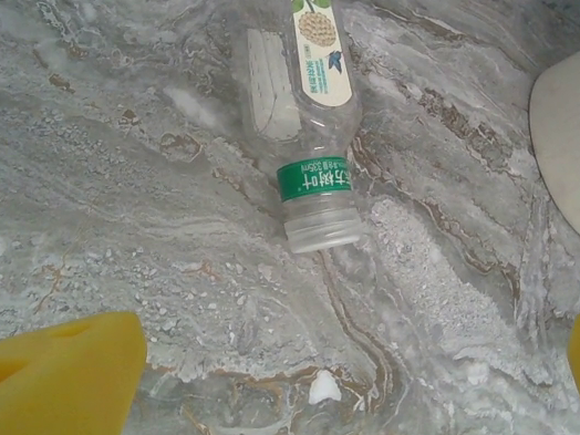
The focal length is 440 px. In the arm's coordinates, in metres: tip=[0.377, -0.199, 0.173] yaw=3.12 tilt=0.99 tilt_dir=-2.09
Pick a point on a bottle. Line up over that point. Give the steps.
Bottle: at (291, 64)
Where the gripper would land: (171, 340)
Gap right in the picture ≈ 0.027 m
Gap up in the picture ≈ 0.136 m
Picture right, in the arm's axes = (cos(yaw), sin(yaw)) = (cos(3.12), sin(3.12)) = (-1.000, 0.022)
Picture up, in the arm's axes = (-sin(yaw), cos(yaw)) = (-0.022, -1.000)
Move = gap right · picture right + gap up · picture up = 0.027 · (-1.000, 0.022) + 0.136 · (-0.022, -1.000) = (-0.030, -0.135) m
Target = tip + move = (0.377, -0.199) + (-0.030, -0.135) = (0.347, -0.334) m
Length of the move = √((-0.030)² + (-0.135)²) = 0.138 m
Lined up before moving (within 0.02 m)? 0.138 ≥ 0.02, so no
